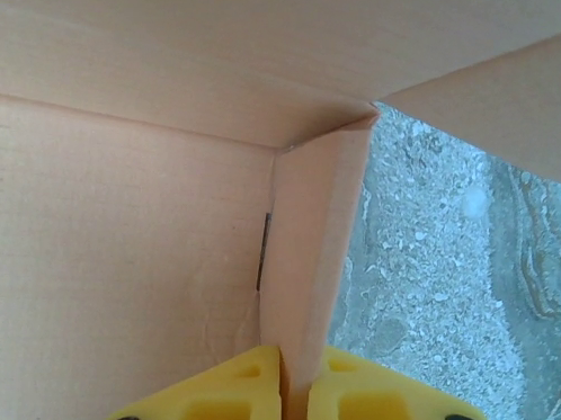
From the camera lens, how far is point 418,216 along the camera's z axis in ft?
0.454

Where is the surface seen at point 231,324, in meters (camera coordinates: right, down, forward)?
(-0.013, 0.029, 0.114)

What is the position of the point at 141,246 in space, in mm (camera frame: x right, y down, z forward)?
(-34, 9, 107)

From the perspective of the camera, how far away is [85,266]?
0.340ft

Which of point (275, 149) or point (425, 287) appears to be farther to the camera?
point (425, 287)

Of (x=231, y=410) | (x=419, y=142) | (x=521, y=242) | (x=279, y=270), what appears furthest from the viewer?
(x=521, y=242)

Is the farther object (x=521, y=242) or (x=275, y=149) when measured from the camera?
(x=521, y=242)

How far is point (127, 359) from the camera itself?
0.107 meters

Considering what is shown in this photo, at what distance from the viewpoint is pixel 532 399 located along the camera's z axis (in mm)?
169

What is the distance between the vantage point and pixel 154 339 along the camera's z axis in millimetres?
108

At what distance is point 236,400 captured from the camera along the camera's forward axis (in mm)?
71

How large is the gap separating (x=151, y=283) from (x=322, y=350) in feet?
0.165

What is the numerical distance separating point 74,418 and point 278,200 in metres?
0.071

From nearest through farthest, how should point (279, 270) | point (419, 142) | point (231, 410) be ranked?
1. point (231, 410)
2. point (279, 270)
3. point (419, 142)

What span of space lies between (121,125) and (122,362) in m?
0.056

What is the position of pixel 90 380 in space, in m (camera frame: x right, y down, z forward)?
(-0.045, 0.040, 0.105)

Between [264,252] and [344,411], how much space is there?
53 millimetres

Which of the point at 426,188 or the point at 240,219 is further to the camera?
the point at 426,188

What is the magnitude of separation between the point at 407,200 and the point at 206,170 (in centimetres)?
6.4

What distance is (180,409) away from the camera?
7.0cm

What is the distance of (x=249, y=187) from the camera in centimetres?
11.4

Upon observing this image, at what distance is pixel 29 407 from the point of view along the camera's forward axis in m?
0.102

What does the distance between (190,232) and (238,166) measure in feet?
0.067
